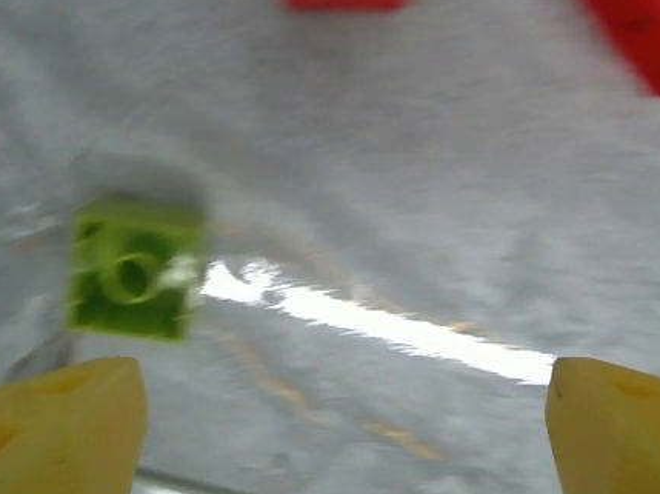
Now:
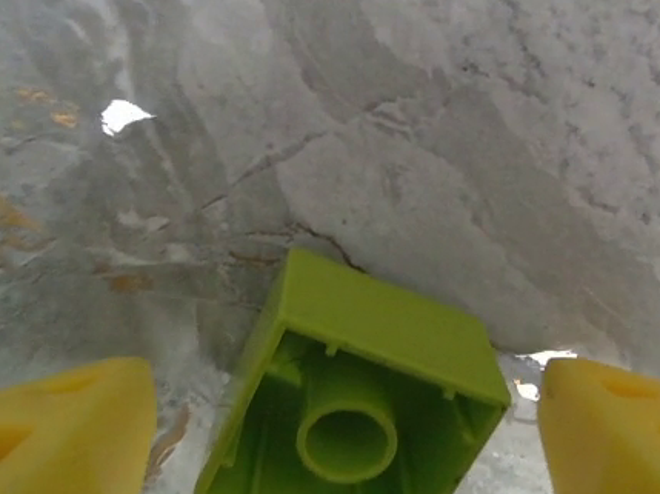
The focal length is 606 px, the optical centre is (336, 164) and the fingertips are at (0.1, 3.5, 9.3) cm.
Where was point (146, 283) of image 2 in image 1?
[37, 243]
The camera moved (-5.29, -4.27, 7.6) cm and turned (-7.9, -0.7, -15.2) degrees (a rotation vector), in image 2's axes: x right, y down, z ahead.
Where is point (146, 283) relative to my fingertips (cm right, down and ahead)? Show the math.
In image 1: (37, 243)
Lens distortion: small
With the camera's turn undone = (37, 243) rotated by (7.9, 0.7, 15.2) degrees = (47, 80)
Shift in y = 80 − 283 = -203 px
Pixels from centre = 80 − 164 = -84 px
Depth = (focal length × move down − pixels from centre × move ahead) / shift = (606 × (-4.27) − (-84) × 7.6) / (-203) = (-2587.62 − (-638.4)) / (-203) = -1949.22 / (-203) = 9.6 cm
Right of the camera = (x − centre x) × depth / focal length = (146 − 336) × 9.6 / 606 = -3.0 cm
Down from the camera = (y − centre y) × depth / focal length = (283 − 164) × 9.6 / 606 = 1.9 cm
Offset = (right, down, depth) − fingertips = (-3.0, 1.9, 9.6) − (0.1, 3.5, 9.3) = (-3.1, -1.6, 0.3) cm
Between the fingers? maybe
